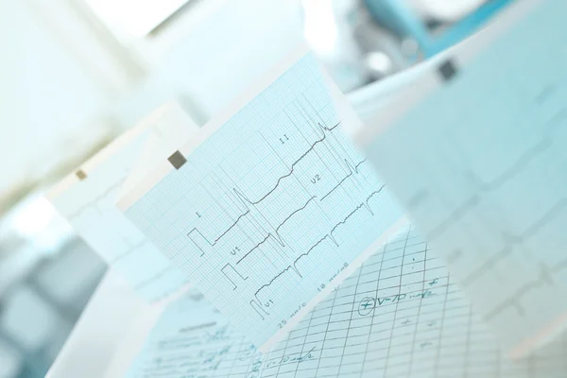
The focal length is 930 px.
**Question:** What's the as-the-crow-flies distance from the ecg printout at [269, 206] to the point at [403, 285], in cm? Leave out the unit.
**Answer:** 5.9

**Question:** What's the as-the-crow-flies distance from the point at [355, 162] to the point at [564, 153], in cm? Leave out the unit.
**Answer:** 10.0

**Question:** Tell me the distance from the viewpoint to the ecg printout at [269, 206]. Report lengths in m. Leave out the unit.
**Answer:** 0.357

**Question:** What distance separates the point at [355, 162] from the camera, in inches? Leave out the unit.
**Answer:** 14.5

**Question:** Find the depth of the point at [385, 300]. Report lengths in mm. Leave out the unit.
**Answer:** 348

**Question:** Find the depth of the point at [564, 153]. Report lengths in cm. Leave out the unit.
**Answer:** 28.8

